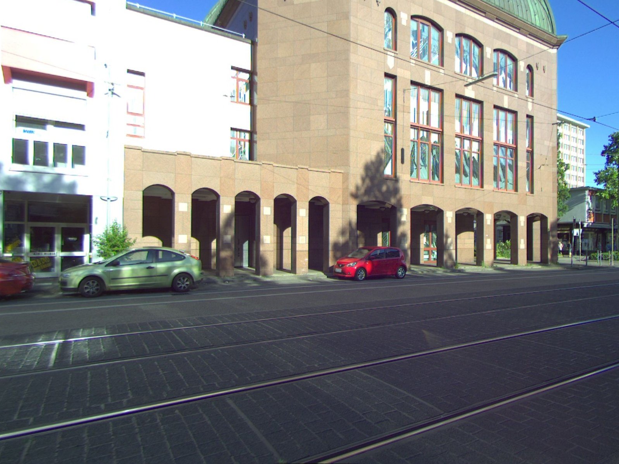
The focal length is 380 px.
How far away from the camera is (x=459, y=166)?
78.1ft

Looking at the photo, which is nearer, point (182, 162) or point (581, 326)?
point (581, 326)

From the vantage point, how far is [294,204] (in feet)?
58.4

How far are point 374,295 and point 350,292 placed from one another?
4.42ft

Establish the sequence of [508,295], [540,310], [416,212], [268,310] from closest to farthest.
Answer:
1. [540,310]
2. [268,310]
3. [508,295]
4. [416,212]

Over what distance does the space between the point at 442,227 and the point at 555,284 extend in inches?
385

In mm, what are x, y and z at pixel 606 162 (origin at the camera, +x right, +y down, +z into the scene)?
(35185, -7917, 44320)

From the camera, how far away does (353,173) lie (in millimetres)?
19447

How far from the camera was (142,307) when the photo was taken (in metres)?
10.6

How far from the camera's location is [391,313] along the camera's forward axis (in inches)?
322

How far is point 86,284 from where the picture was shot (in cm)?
1162

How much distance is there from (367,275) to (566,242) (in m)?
40.8

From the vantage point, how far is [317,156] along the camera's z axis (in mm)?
19398

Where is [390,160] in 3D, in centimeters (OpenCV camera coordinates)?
(449, -379, 2098)

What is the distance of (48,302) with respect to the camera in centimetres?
1192

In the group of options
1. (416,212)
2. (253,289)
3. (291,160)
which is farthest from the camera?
(416,212)

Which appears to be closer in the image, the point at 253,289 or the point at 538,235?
the point at 253,289

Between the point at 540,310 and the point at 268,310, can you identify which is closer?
the point at 540,310

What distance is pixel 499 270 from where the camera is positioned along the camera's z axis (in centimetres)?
2211

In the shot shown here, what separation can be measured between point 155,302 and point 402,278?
1085 centimetres

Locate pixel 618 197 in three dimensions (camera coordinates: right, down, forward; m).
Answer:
(34.62, -3.74, 41.88)

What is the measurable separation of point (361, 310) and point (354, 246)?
35.6ft

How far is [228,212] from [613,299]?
13.4m
